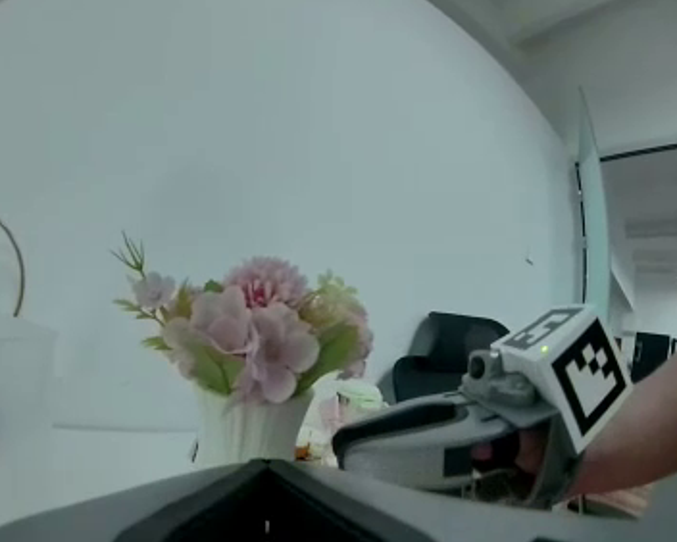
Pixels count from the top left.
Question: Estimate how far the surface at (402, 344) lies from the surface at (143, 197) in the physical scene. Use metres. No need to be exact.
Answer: 0.75

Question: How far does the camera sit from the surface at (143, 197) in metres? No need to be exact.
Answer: 0.48

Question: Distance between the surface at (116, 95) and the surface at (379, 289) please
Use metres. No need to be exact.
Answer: 0.77

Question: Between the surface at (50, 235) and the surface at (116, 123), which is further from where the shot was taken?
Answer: surface at (116, 123)

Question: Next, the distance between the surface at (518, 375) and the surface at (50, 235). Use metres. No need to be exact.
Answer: 0.69

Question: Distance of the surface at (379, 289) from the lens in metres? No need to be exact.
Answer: 0.79

